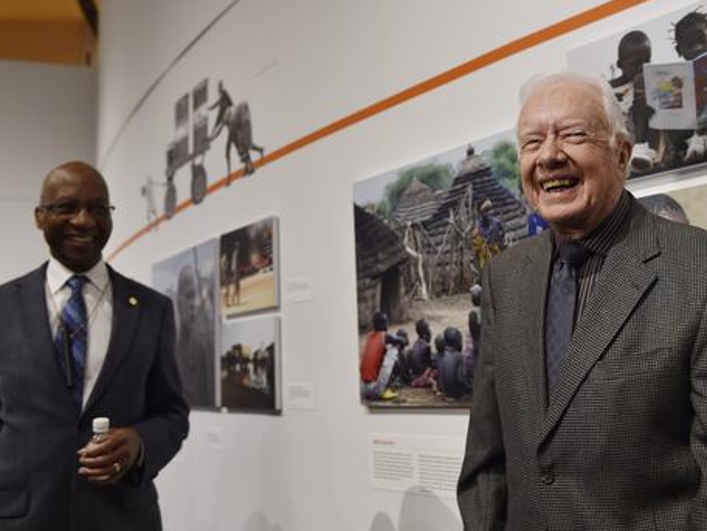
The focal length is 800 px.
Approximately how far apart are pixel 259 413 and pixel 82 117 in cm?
652

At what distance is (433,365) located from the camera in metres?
2.80

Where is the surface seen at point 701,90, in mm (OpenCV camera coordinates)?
(906, -454, 2082)

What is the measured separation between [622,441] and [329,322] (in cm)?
199

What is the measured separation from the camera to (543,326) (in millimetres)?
1763

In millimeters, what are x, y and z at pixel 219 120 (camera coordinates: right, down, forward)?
(-762, -824, 4509)

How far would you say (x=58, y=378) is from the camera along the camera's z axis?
8.11 feet

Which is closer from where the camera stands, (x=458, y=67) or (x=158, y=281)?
(x=458, y=67)

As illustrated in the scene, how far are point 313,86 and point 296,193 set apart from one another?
1.63 ft

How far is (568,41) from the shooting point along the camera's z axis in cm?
246

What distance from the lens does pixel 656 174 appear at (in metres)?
2.18

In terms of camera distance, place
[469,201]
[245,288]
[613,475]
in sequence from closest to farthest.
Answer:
[613,475] → [469,201] → [245,288]

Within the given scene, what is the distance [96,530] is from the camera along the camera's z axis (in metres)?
2.45

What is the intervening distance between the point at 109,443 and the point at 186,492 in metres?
2.49

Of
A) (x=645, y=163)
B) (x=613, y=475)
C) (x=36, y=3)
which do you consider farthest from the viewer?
(x=36, y=3)

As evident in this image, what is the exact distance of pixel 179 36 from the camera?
5.22 m

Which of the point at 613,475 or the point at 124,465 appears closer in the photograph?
the point at 613,475

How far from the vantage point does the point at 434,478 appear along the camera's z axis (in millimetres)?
2819

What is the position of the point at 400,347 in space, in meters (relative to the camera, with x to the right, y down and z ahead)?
(0.17, 0.30, 2.95)

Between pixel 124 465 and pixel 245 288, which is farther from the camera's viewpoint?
pixel 245 288

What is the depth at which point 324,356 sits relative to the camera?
11.3ft

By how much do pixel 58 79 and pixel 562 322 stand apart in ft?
28.9

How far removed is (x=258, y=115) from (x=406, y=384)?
183cm
